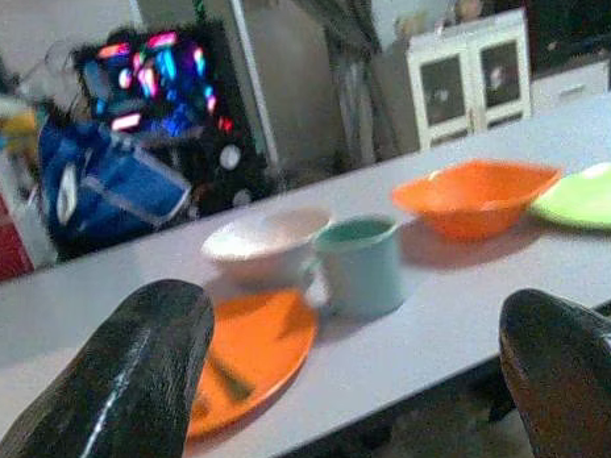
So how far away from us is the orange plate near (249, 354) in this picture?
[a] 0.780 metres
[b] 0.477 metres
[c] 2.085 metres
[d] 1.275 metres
[b] 0.477 metres
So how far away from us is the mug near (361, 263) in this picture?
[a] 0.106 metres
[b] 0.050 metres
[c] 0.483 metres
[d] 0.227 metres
[c] 0.483 metres
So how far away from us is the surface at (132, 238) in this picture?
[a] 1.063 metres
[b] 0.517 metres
[a] 1.063 metres
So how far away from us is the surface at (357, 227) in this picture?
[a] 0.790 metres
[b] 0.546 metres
[b] 0.546 metres
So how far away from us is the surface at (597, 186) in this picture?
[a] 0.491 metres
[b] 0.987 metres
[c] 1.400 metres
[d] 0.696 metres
[d] 0.696 metres
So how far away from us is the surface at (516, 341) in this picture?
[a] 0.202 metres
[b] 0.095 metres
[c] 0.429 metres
[b] 0.095 metres
